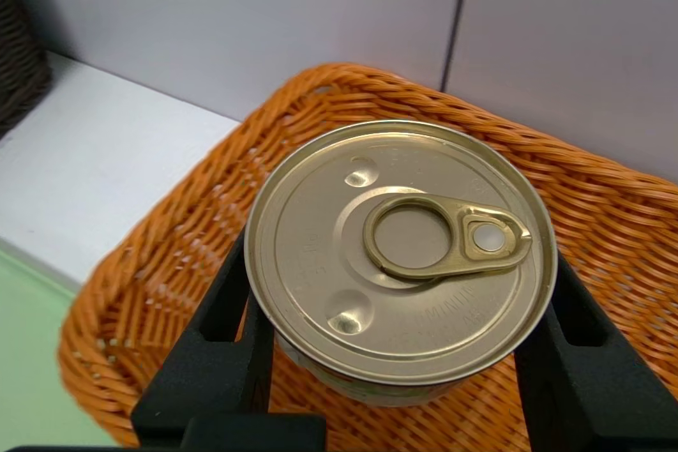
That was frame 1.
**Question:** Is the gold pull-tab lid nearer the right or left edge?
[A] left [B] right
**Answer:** B

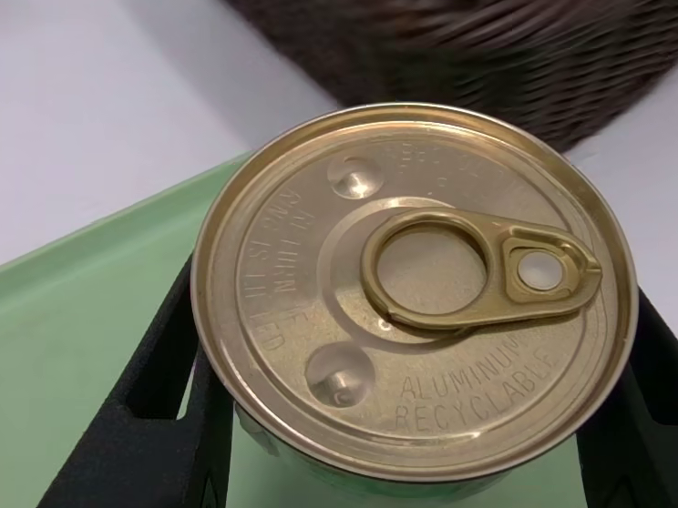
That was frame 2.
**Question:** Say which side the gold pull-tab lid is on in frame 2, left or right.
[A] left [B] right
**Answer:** B

